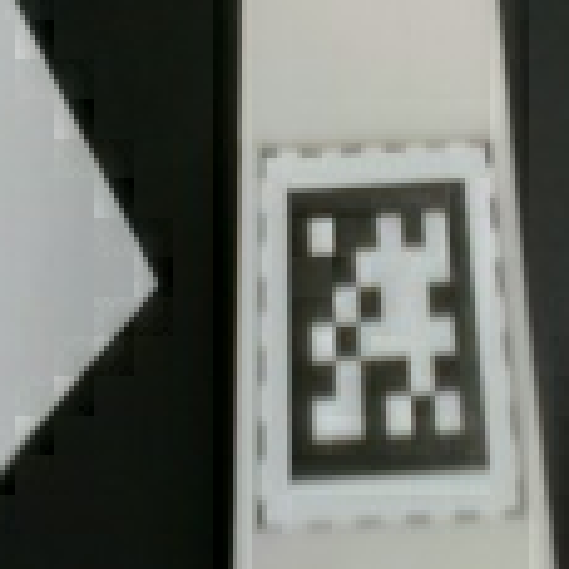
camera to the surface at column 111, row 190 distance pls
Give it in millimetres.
136mm.

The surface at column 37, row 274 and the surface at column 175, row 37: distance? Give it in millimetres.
35mm.

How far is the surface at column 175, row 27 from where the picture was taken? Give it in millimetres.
145mm.

